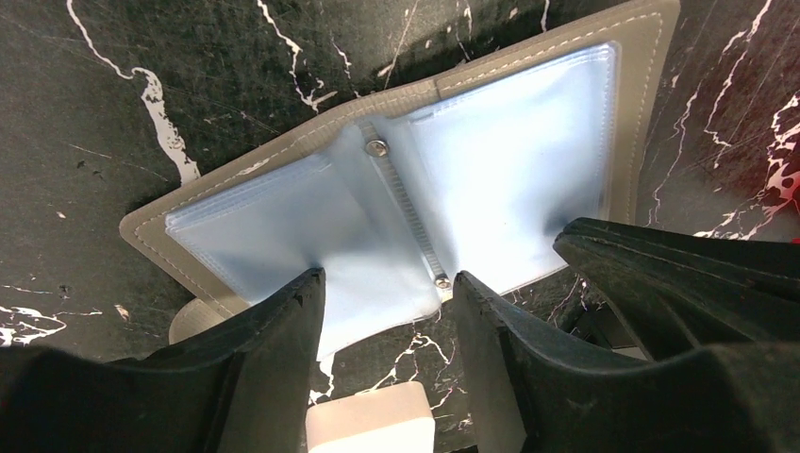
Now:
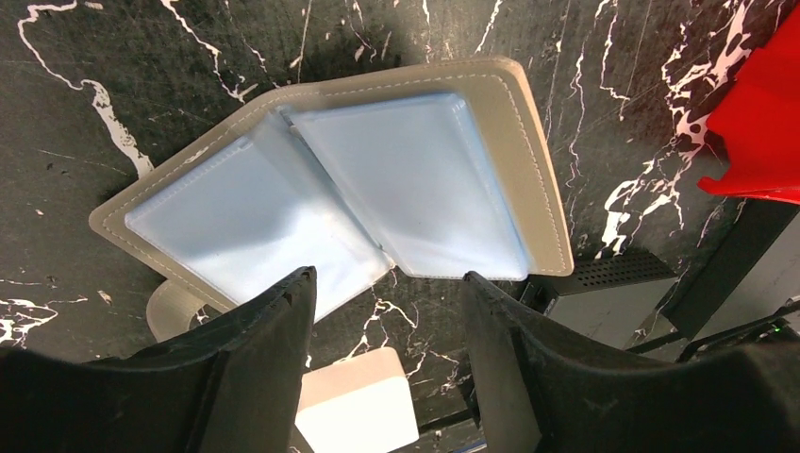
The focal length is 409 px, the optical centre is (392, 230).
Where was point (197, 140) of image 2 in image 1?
[257, 148]
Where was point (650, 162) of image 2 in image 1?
[731, 214]
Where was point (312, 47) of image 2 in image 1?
[408, 55]
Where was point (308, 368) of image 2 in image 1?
[326, 393]
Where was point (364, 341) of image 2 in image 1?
[392, 374]
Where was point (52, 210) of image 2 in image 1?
[76, 214]
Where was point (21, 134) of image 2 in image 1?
[52, 125]
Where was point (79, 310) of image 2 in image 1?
[91, 323]
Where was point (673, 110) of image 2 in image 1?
[771, 162]
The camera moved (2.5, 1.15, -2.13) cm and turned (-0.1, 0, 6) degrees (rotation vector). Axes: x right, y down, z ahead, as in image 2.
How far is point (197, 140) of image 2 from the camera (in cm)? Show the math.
Match in image 1: (257, 148)
Lens distortion: small
With the camera's turn undone = (257, 148) rotated by (0.1, 0, -6) degrees = (249, 162)
Parallax in x = 249 − 197 = 52 px
Pixels from centre = 249 − 392 = -143 px
Depth = (focal length × move right − pixels from centre × move ahead) / parallax = (409 × 2.5 − (-143) × (-2.13)) / 52 = (1022.5 − 304.59) / 52 = 717.91 / 52 = 13.8 cm
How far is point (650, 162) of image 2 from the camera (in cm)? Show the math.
Match in image 1: (731, 214)
Lens distortion: small
With the camera's turn undone = (731, 214) rotated by (0.1, 0, -6) degrees = (727, 178)
Parallax in x = 727 − 650 = 77 px
Pixels from centre = 727 − 392 = 335 px
Depth = (focal length × move right − pixels from centre × move ahead) / parallax = (409 × 2.5 − 335 × (-2.13)) / 77 = (1022.5 − (-713.55)) / 77 = 1736.05 / 77 = 22.5 cm
